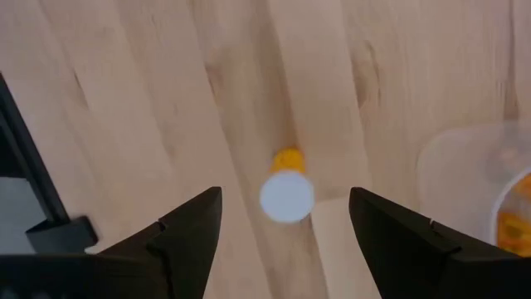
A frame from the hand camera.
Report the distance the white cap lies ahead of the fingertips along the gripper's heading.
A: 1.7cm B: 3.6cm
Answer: A: 1.7cm
